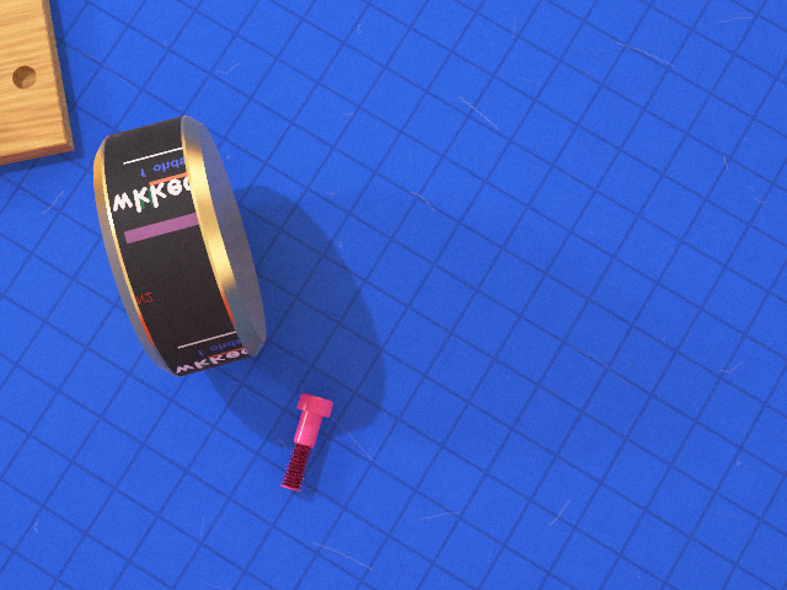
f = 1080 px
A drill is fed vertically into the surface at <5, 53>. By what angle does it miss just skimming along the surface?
90°
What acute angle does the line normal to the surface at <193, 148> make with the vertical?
55°
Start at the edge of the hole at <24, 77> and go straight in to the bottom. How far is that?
5 millimetres
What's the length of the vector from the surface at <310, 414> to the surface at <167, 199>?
104 millimetres
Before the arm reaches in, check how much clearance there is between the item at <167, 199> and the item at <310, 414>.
25 millimetres
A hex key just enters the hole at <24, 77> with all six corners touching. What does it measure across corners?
9 millimetres
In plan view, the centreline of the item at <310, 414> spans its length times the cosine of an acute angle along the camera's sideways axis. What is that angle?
74°
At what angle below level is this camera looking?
81°
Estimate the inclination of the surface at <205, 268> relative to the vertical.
64°
